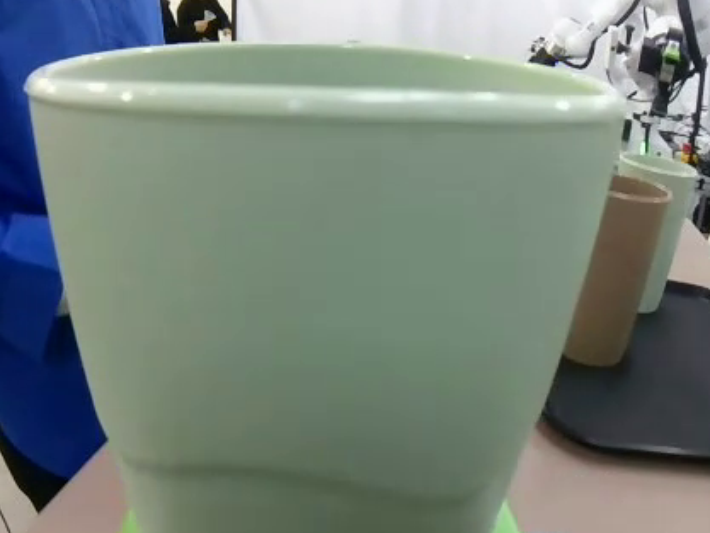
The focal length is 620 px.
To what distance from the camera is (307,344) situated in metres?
0.06

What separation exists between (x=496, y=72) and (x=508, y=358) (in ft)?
0.17

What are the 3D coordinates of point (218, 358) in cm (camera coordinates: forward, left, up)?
(6.1, 1.4, -0.9)

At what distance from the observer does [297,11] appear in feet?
9.03

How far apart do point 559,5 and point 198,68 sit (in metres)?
3.30

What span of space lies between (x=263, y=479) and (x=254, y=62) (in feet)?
0.23

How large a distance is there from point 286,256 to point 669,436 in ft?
1.50

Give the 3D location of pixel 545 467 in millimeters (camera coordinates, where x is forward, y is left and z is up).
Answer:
(395, -132, -136)

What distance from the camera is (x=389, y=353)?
6.1 cm

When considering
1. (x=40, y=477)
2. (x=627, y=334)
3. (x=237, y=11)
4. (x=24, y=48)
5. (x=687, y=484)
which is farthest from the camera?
(x=237, y=11)

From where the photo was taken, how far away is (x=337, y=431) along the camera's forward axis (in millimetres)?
65

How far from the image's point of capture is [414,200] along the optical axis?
5.3cm

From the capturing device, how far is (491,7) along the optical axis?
114.53 inches

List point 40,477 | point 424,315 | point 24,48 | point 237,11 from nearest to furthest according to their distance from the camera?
point 424,315
point 24,48
point 40,477
point 237,11

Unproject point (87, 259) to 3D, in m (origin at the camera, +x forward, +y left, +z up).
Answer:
(0.062, 0.028, 0.001)

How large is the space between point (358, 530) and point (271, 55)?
3.12 inches

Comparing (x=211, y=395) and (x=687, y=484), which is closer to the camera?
(x=211, y=395)

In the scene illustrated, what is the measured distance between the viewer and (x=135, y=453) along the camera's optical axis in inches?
2.90

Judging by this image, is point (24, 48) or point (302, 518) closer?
point (302, 518)

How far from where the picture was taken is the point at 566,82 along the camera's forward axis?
0.270 ft

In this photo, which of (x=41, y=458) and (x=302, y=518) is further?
(x=41, y=458)

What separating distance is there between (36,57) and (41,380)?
0.29 meters

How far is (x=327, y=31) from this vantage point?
2.82m
